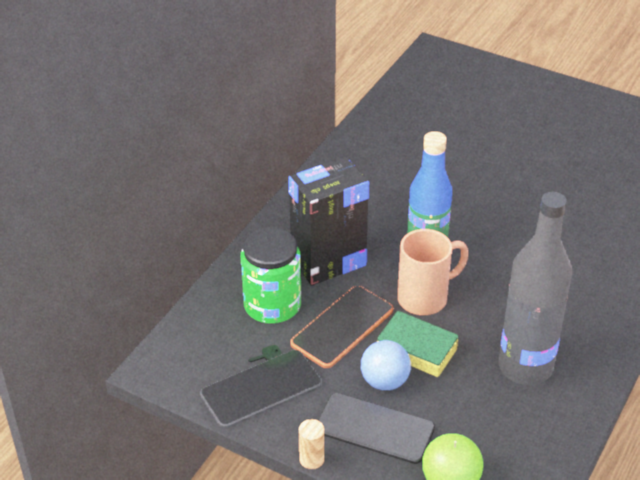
Could you estimate how far the bottle at (431,189) is from the camera?
a) 695 centimetres
b) 170 centimetres
c) 344 centimetres
b
I'd like the distance from the camera to the mug at (427,279).
a) 90 centimetres
b) 169 centimetres
b
What is the Euclidean distance between the point at (123,90) and the point at (345,395)?
a) 97 centimetres
b) 280 centimetres
c) 165 centimetres
d) 57 centimetres
d
The phone at (341,326) from the mug at (427,279), distance?
a) 7 centimetres
b) 14 centimetres
c) 4 centimetres
d) 27 centimetres
b
Is the phone at (341,326) in excess of 91 centimetres from the lens?
a) No
b) Yes
b
